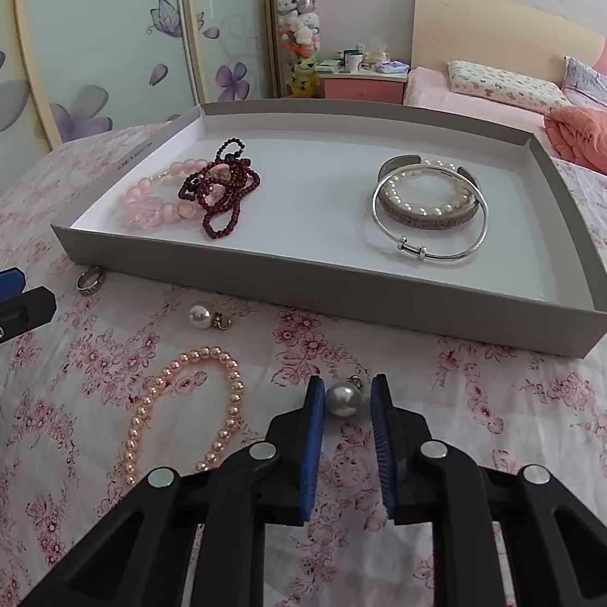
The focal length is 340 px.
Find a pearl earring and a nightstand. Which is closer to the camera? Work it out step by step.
Pearl earring: pixel (344, 396), depth ~ 11.9 cm
Nightstand: pixel (365, 84), depth ~ 155.3 cm
Compare the depths: 11.9 < 155.3
Closer to the camera: pearl earring
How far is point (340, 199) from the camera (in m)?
0.214
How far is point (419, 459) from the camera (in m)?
0.073
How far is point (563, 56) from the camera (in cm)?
127.7
